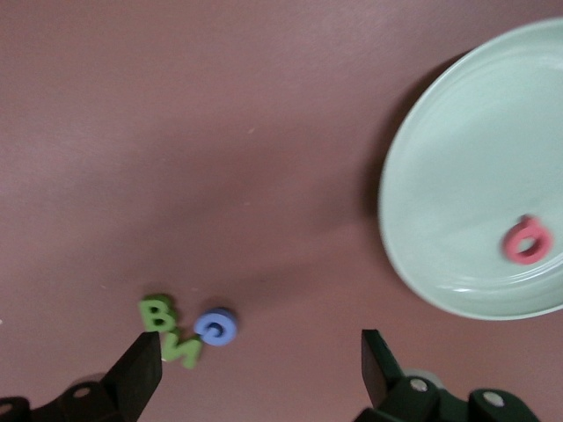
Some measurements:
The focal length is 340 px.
Q: Am I right that the red letter at (526, 242) is closer to the camera than pixel (209, 350), or not?
A: yes
